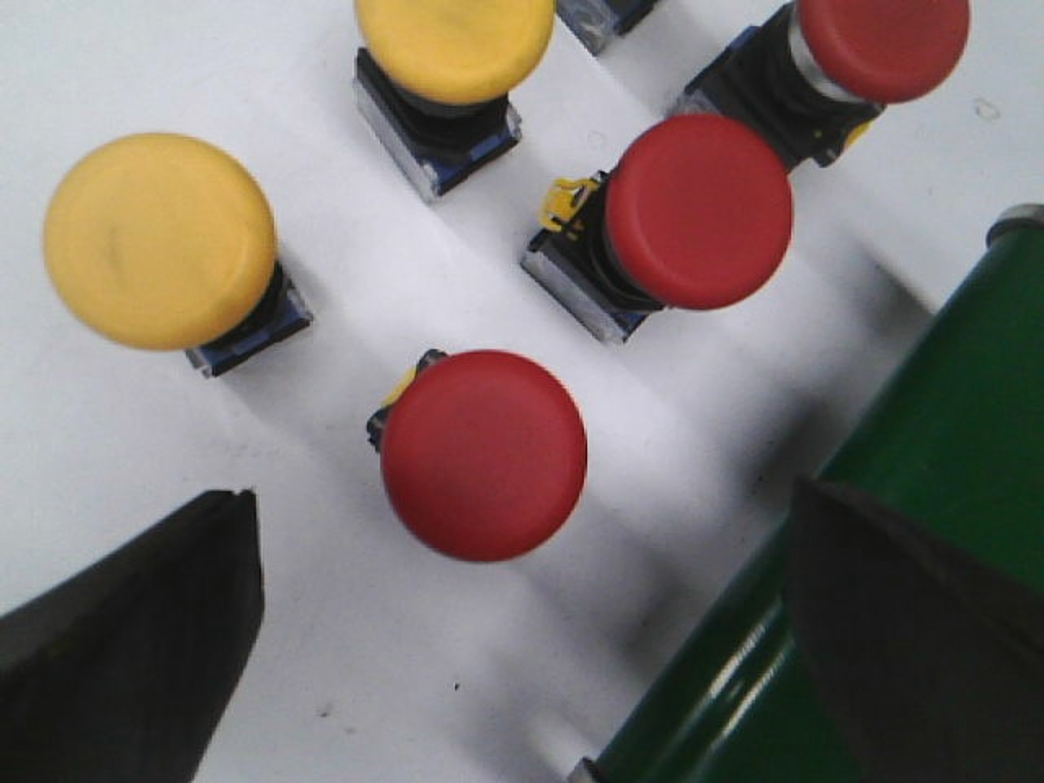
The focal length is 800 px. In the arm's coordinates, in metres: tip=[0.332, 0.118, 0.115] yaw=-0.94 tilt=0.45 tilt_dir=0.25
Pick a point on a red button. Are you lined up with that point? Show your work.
Red button: pixel (483, 444)
Going straight down, the gripper lands at: (487, 548)
Offset right in the image ≈ -0.001 m
Offset up in the image ≈ 0.019 m
Image right, in the arm's axes = (cos(yaw), sin(yaw)) = (cos(-0.94), sin(-0.94)) = (0.590, -0.808)
Image up, in the arm's axes = (-sin(yaw), cos(yaw)) = (0.808, 0.590)
Move = offset right × image right + offset up × image up = -0.001 × (0.590, -0.808) + 0.019 × (0.808, 0.590) = (0.015, 0.012) m
New position = tip + move = (0.332, 0.118) + (0.015, 0.012) = (0.347, 0.130) m
Distance to move = √(0.015² + 0.012²) = 0.019 m
Lined up (within 0.02 m)? 0.019 < 0.02, so yes
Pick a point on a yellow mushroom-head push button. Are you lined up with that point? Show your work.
Yellow mushroom-head push button: pixel (441, 64)
Going straight down, the gripper lands at: (487, 548)
Offset right in the image ≈ -0.011 m
Offset up in the image ≈ 0.090 m
Image right, in the arm's axes = (cos(yaw), sin(yaw)) = (cos(-0.94), sin(-0.94)) = (0.590, -0.808)
Image up, in the arm's axes = (-sin(yaw), cos(yaw)) = (0.808, 0.590)
Move = offset right × image right + offset up × image up = -0.011 × (0.590, -0.808) + 0.090 × (0.808, 0.590) = (0.066, 0.062) m
New position = tip + move = (0.332, 0.118) + (0.066, 0.062) = (0.398, 0.180) m
Distance to move = √(0.066² + 0.062²) = 0.091 m
Lined up (within 0.02 m)? 0.091 ≥ 0.02, so no
